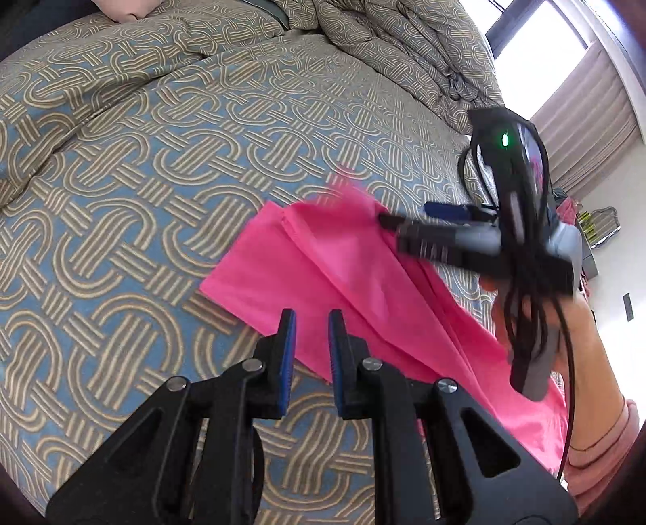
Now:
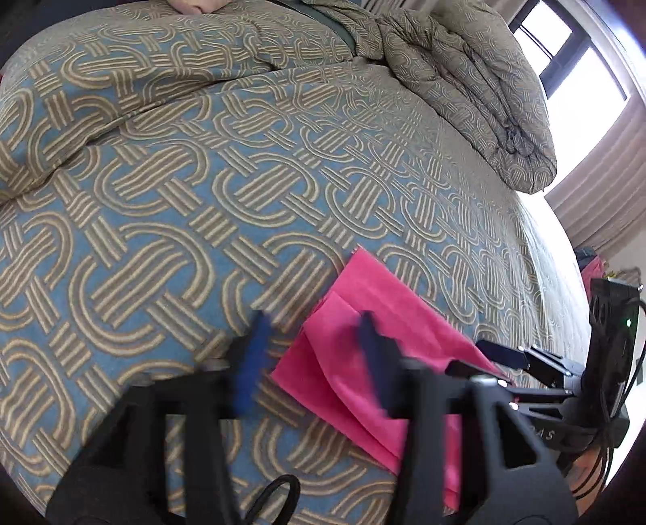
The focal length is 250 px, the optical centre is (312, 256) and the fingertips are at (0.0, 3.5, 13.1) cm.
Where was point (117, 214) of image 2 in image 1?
[83, 197]
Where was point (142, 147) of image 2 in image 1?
[96, 145]
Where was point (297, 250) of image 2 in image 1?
[221, 198]
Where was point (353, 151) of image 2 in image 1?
[276, 114]
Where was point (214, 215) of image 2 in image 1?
[155, 184]
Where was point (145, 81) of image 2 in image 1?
[92, 92]
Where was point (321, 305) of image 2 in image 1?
[244, 236]
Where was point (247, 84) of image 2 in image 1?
[179, 75]
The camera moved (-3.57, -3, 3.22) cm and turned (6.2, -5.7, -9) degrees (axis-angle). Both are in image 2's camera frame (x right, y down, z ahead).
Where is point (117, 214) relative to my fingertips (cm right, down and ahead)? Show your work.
In image 1: (83, 197)
Lens distortion: too large to triangulate
Depth ≈ 11.6 cm
Right of the camera ≈ -11.9 cm
Down from the camera ≈ -2.6 cm
From the fingertips = (right, down, depth) - fingertips = (-11.9, -2.6, 11.6) - (0.0, 3.5, 13.1) = (-11.9, -6.1, -1.5) cm
If I closed now, would that point be between the fingertips? no
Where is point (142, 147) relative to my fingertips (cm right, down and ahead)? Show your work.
In image 1: (96, 145)
Lens distortion: too large to triangulate
Depth ≈ 14.4 cm
Right of the camera ≈ -12.9 cm
Down from the camera ≈ -8.3 cm
From the fingertips = (right, down, depth) - fingertips = (-12.9, -8.3, 14.4) - (0.0, 3.5, 13.1) = (-12.9, -11.8, 1.3) cm
If I closed now, would that point be between the fingertips? no
